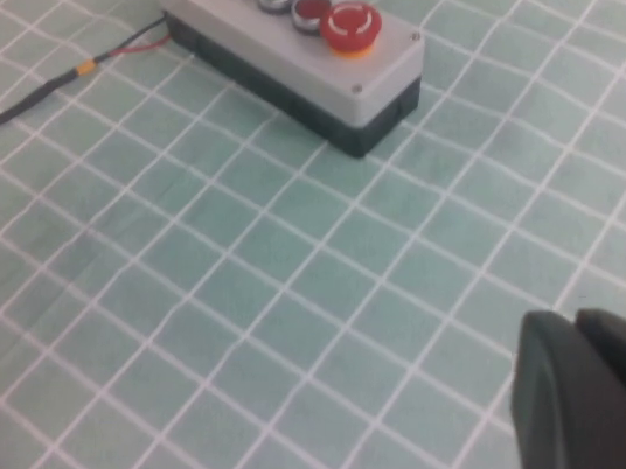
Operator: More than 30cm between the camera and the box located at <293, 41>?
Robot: yes
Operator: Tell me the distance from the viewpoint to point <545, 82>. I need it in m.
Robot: Maybe 0.521m.
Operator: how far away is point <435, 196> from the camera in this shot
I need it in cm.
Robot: Maybe 47.6cm.
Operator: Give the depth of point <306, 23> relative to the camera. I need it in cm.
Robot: About 46.4cm from the camera.
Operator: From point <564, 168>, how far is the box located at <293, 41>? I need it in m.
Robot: About 0.201m.
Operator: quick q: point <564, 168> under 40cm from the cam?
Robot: no
